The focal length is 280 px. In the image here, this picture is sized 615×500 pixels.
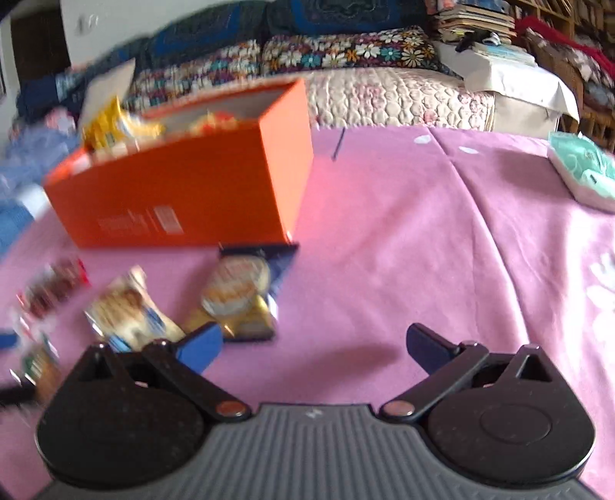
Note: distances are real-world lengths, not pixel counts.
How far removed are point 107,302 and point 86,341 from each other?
4.9 cm

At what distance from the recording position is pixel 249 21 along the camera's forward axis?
40.27 inches

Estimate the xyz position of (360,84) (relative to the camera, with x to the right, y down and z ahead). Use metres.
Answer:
(0.123, -0.488, 0.705)

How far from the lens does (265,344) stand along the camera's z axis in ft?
0.543

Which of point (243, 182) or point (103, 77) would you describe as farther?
point (103, 77)

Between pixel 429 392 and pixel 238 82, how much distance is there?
1.204 meters

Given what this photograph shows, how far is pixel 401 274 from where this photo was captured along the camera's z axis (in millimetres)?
193

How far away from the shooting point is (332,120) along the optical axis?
0.698 metres

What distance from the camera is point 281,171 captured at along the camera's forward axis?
0.664ft

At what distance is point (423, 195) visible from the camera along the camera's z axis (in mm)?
260

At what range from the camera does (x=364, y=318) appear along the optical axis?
0.562 feet

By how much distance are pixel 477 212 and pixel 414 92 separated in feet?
1.982

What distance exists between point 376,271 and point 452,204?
11.5 cm

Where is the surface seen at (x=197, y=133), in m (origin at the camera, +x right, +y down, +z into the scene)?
(-0.077, -0.079, 0.162)

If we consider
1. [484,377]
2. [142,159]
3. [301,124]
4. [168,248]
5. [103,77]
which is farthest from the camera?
[103,77]

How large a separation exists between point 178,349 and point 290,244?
135 millimetres

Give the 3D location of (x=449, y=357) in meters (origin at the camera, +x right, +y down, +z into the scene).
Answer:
(0.048, 0.036, 0.092)

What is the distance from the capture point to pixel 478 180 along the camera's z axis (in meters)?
0.273

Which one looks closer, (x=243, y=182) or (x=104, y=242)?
(x=243, y=182)

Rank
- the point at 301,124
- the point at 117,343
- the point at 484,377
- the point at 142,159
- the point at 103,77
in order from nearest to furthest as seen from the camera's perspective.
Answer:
the point at 484,377 → the point at 117,343 → the point at 142,159 → the point at 301,124 → the point at 103,77

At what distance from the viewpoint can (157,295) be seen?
0.203m

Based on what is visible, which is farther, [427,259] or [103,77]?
[103,77]

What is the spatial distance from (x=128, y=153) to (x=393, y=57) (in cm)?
108.4
